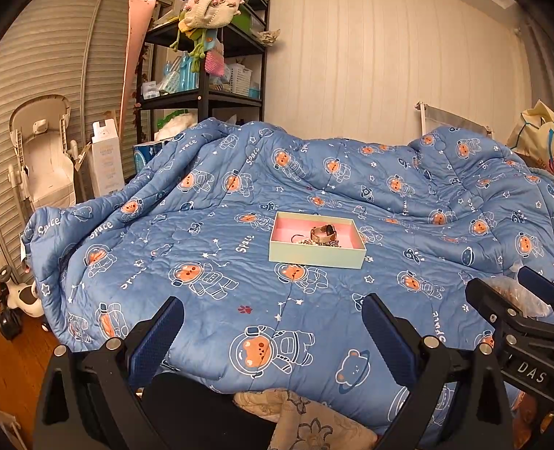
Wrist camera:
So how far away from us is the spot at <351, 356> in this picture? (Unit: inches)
Somewhere near 10.0 in.
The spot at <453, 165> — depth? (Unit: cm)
Depth: 68.9 cm.
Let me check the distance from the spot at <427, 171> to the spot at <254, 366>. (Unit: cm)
Looks like 97.0 cm.
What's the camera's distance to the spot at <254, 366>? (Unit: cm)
Roughly 24.1 cm.
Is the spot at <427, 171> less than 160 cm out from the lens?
yes
